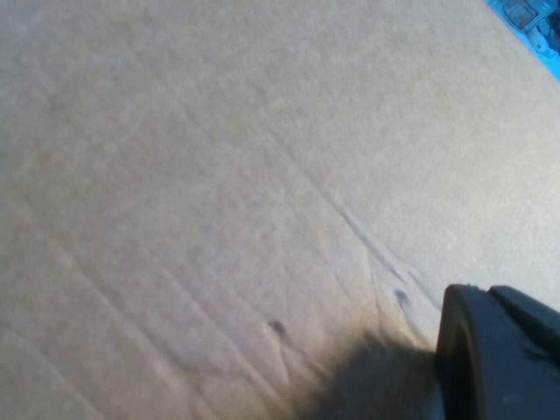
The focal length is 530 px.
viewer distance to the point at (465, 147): 9 inches
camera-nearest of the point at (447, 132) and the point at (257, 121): the point at (257, 121)
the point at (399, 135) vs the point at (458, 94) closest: the point at (399, 135)
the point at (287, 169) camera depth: 7 inches
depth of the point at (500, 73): 10 inches
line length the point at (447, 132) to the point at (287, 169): 3 inches
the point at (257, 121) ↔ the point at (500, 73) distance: 6 inches
